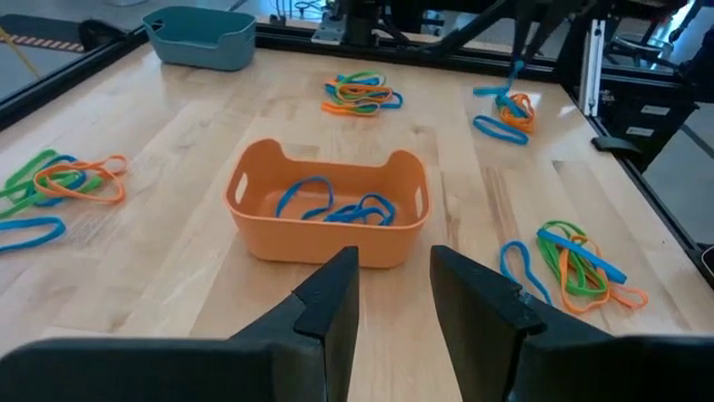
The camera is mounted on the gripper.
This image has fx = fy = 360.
Q: you're the gripper. is the orange basket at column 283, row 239 less than 8 cm from your fingertips? Format: JSON
A: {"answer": false}
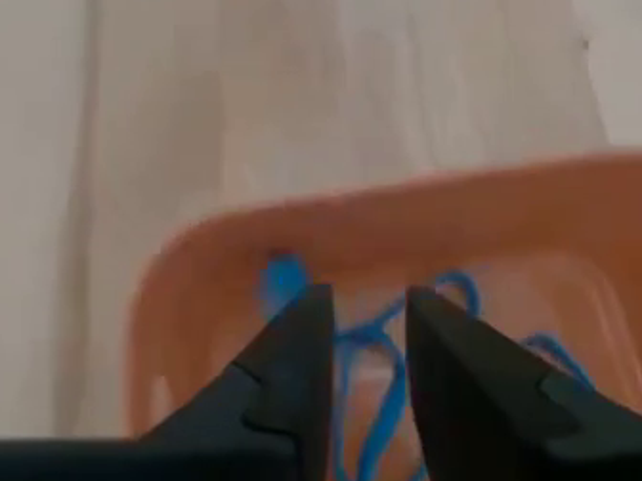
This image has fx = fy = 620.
Q: you're the gripper. is the small orange plastic basket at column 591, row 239 less than 16 cm from your fingertips? Format: JSON
A: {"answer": true}
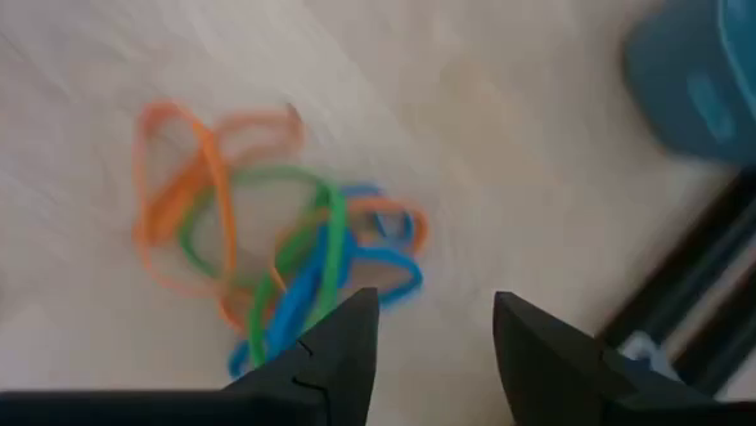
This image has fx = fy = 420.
Q: you're the gripper. is the teal basket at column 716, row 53 less than 6.3 cm from your fingertips? Format: JSON
A: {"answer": false}
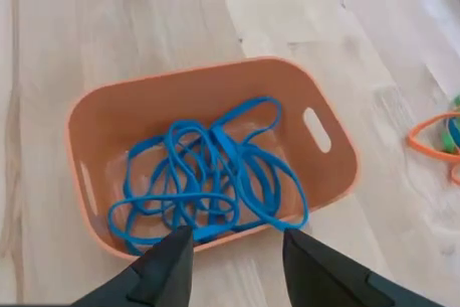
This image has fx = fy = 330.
Q: you're the gripper. is the orange basket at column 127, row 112 less than 8 cm from your fingertips? Format: JSON
A: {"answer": false}
